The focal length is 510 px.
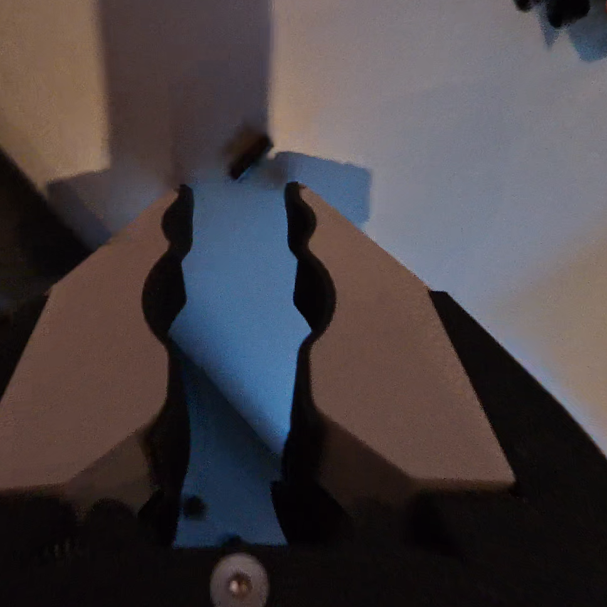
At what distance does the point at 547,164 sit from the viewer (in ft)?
0.544

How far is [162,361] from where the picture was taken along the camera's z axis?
0.080m

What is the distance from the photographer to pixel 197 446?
164 millimetres

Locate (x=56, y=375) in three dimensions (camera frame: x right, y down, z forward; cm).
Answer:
(-3.9, 1.1, 7.6)

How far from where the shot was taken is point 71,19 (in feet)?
0.408

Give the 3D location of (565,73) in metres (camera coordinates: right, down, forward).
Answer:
(0.078, -0.071, 0.154)

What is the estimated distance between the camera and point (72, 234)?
0.474 feet

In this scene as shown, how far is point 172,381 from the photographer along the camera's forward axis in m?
0.077

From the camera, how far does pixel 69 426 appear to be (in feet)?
0.229

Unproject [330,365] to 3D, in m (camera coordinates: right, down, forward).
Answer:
(0.004, 0.009, 0.083)

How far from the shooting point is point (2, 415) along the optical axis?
70 millimetres

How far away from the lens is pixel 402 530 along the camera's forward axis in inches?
2.86
